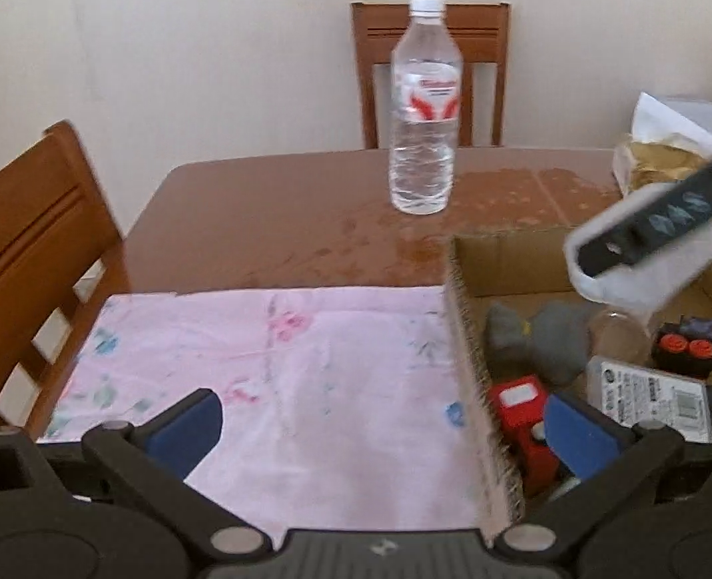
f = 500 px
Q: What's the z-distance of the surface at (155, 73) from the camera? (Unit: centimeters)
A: 114.3 centimeters
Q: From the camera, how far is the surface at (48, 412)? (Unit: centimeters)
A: 31.7 centimeters
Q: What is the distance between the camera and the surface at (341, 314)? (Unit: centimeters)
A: 38.8 centimeters
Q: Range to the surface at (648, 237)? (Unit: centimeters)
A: 16.0 centimeters
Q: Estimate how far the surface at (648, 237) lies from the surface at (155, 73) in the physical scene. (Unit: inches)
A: 50.9 inches
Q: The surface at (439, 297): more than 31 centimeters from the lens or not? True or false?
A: True
